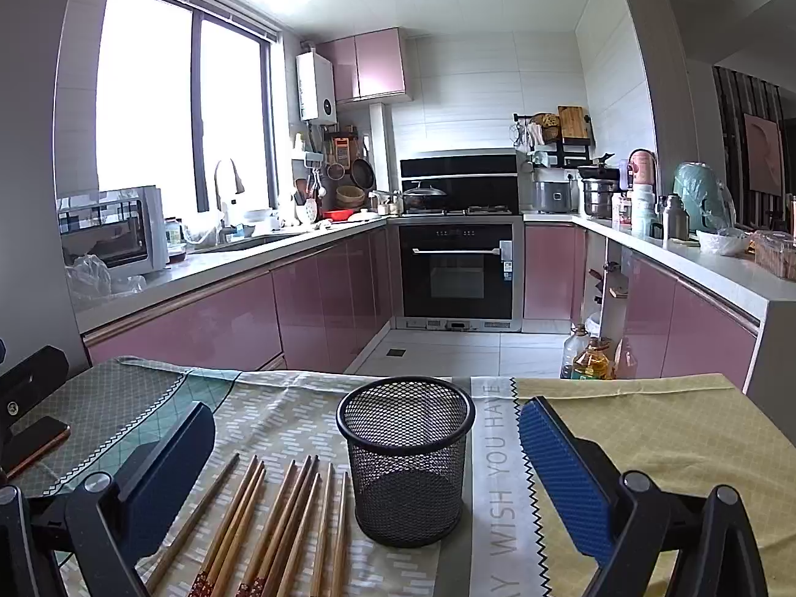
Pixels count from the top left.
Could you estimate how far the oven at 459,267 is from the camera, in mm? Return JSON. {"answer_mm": 2421}
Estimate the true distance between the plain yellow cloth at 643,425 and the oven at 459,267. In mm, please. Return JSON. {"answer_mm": 2182}
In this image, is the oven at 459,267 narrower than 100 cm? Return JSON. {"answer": true}
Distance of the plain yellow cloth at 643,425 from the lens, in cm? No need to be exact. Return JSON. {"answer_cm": 29}
